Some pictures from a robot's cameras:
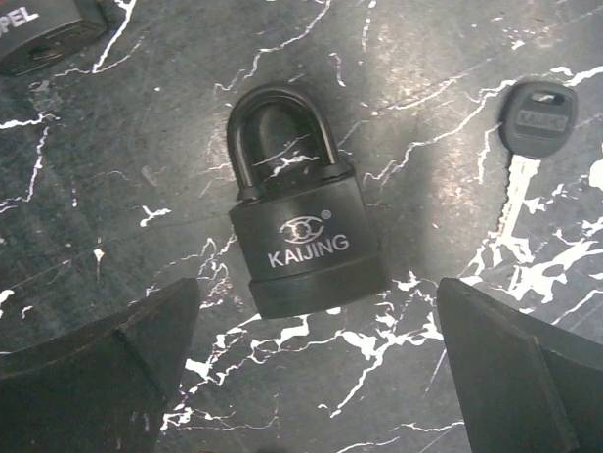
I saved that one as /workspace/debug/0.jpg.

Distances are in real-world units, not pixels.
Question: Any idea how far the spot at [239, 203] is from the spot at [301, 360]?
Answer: 88 millimeters

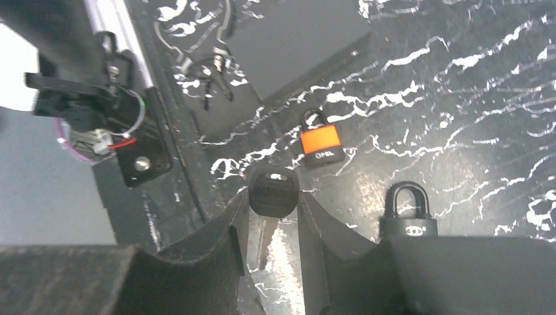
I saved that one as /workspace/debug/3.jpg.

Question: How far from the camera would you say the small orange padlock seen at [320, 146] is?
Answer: 330 millimeters

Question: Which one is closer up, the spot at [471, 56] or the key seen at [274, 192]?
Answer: the key seen at [274, 192]

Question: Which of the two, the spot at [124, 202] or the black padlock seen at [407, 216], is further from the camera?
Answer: the spot at [124, 202]

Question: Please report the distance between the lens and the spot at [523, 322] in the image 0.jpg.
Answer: 94 millimeters

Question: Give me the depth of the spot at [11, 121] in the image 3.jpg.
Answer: 436 millimeters

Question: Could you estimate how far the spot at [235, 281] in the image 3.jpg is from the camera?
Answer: 89 millimeters

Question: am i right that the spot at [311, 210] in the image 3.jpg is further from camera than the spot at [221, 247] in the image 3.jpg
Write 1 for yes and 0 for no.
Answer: 1

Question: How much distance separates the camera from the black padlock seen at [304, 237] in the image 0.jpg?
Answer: 161 millimeters

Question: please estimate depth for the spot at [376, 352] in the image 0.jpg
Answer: 204 millimeters

